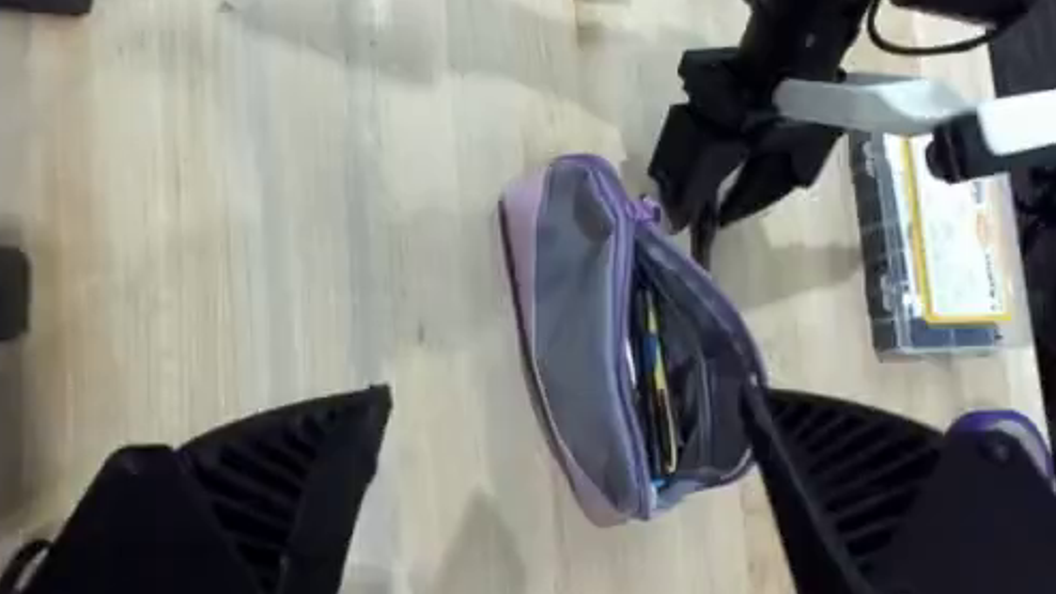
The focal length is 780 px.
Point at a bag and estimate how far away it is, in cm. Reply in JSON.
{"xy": [603, 259], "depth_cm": 42.3}
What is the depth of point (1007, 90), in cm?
196.8
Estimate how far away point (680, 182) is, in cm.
45.8
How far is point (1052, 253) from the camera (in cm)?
198.5
